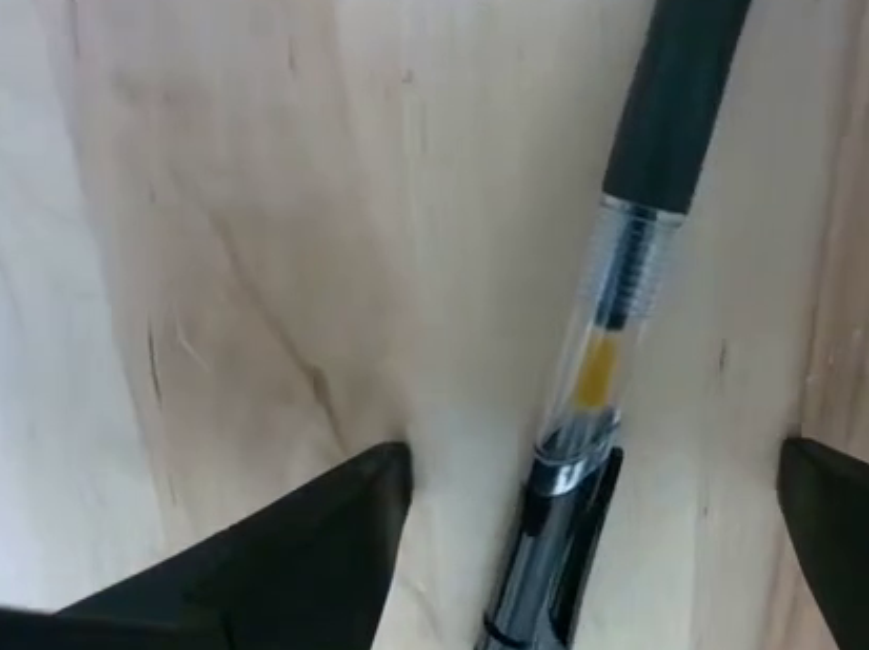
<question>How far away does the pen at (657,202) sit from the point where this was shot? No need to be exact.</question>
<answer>8 centimetres.</answer>
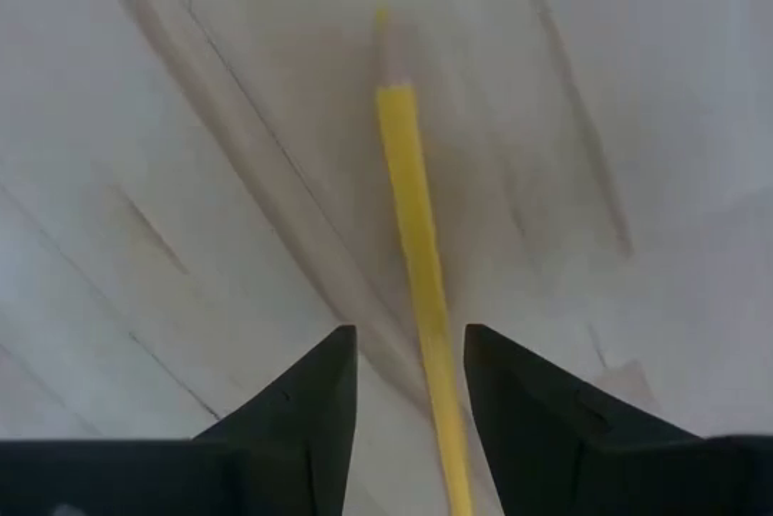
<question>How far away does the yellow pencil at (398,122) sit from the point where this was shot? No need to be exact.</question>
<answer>10 centimetres.</answer>
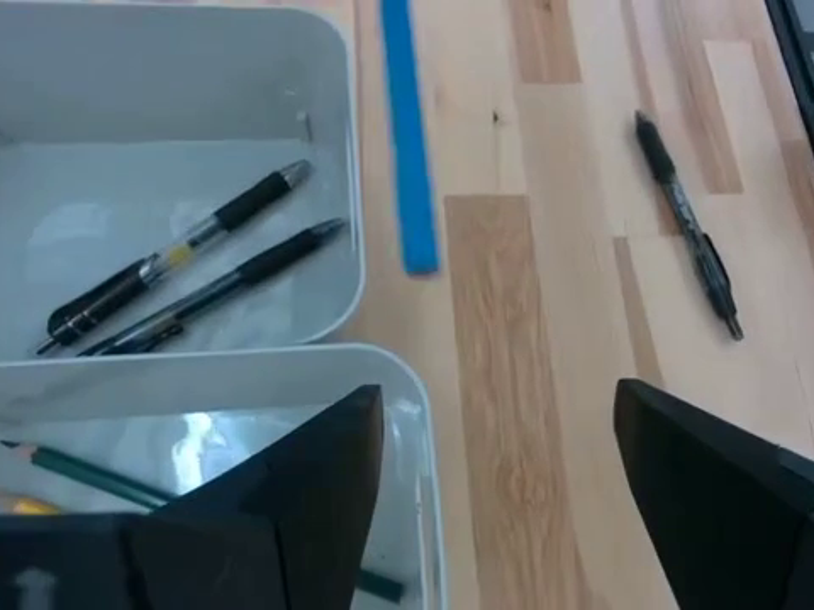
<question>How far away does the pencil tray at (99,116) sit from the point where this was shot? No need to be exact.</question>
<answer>26 centimetres.</answer>
